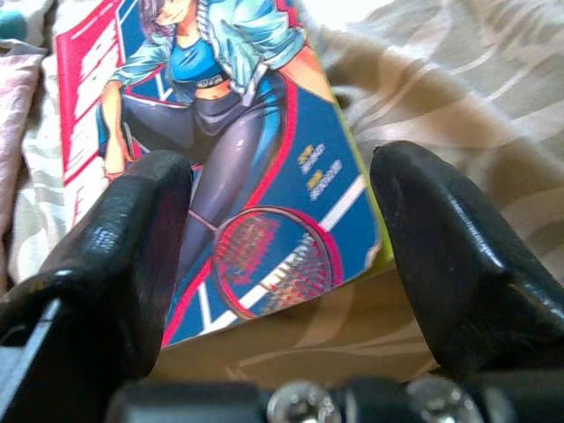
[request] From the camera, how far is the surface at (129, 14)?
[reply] Estimated at 8.7 in.
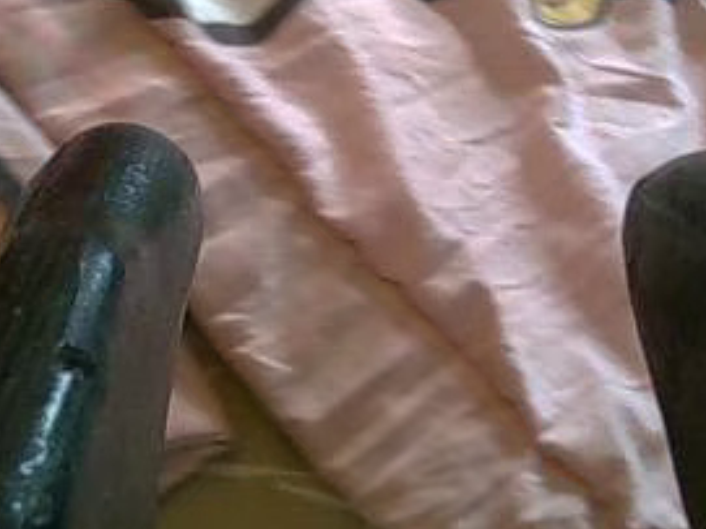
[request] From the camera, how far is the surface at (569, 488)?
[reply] Estimated at 12.6 in.
